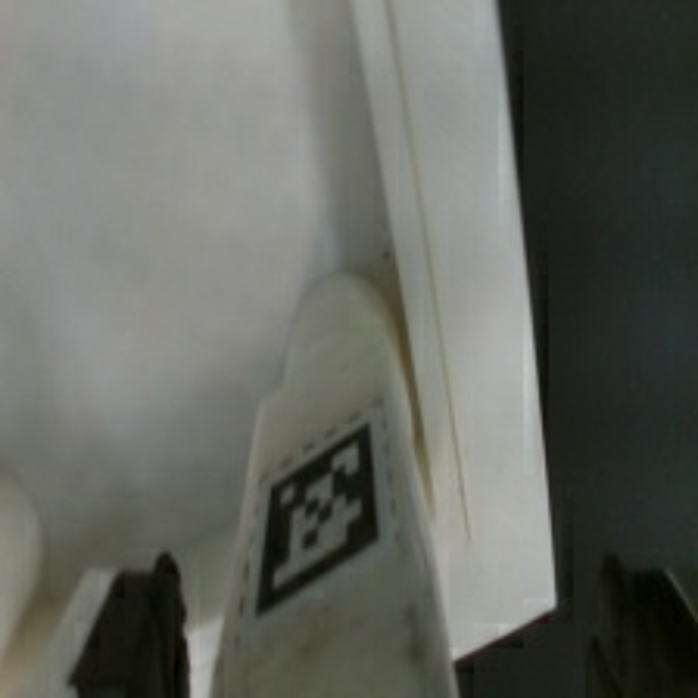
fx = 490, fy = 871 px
**What depth does the camera see the surface at (x=322, y=278) at? Answer in a sentence.**
The surface at (x=322, y=278) has a depth from the camera of 142 millimetres.

**Distance from the surface at (x=166, y=300) to the surface at (x=497, y=384)? Answer in a sentence.**
Measured point to point, the surface at (x=497, y=384) and the surface at (x=166, y=300) are 92 millimetres apart.

**Can you measure the surface at (x=631, y=185) to the surface at (x=363, y=107)? Answer in a sentence.**
The 3D distance between the surface at (x=631, y=185) and the surface at (x=363, y=107) comes to 78 millimetres.

**Checking: how far is the surface at (x=634, y=381) from the surface at (x=322, y=278)? Answer in a sentence.**
The surface at (x=322, y=278) lies at a distance from the surface at (x=634, y=381) of about 99 millimetres.

**Range to the surface at (x=634, y=381)? Answer in a sentence.**
The image puts the surface at (x=634, y=381) at a depth of 154 millimetres.

